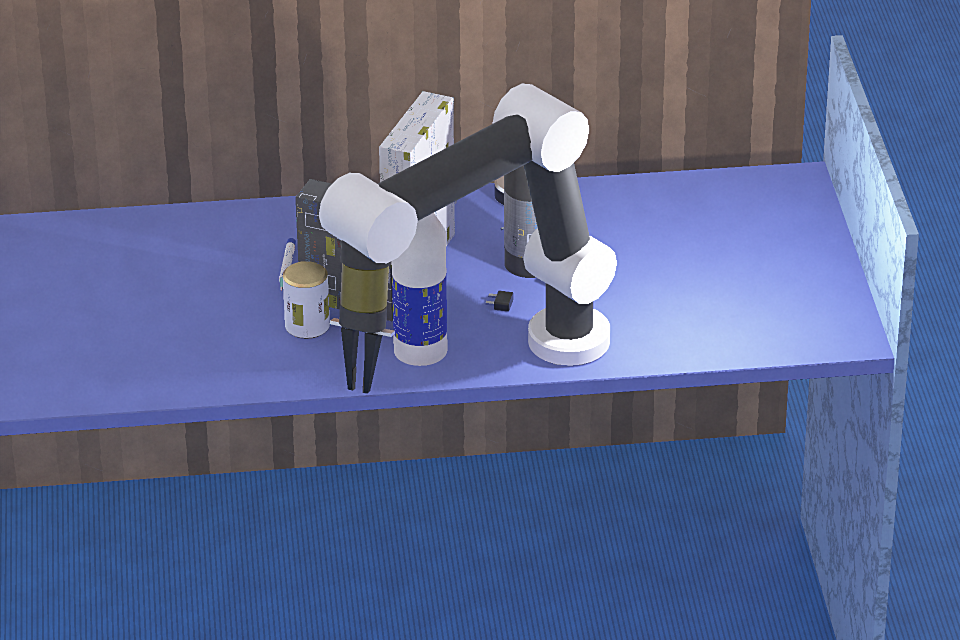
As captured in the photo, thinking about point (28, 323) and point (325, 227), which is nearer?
point (325, 227)

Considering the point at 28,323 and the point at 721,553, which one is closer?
the point at 28,323

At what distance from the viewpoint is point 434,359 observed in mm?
5495

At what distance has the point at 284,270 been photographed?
553.1 centimetres

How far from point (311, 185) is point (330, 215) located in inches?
17.90

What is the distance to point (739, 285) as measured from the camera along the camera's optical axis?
18.616 ft

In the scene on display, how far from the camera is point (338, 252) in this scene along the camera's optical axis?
218.68 inches

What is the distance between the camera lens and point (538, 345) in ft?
18.02

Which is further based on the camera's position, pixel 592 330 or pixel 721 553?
pixel 721 553

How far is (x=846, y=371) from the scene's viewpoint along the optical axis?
5.51m

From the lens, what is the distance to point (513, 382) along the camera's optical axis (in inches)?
214.79

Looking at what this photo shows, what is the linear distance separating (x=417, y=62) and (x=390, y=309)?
687 mm

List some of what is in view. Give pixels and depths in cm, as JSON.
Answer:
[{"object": "charger", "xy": [501, 300], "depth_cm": 561.0}, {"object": "marker", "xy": [287, 258], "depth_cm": 572.0}]

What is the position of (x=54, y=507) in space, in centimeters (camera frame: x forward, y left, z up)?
(651.3, 82.3, -36.3)

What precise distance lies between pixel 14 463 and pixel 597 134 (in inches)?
51.76

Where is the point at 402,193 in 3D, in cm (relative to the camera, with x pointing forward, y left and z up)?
(510.3, 11.7, 19.2)

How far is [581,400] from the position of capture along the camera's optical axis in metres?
6.59

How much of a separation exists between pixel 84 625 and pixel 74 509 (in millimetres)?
346
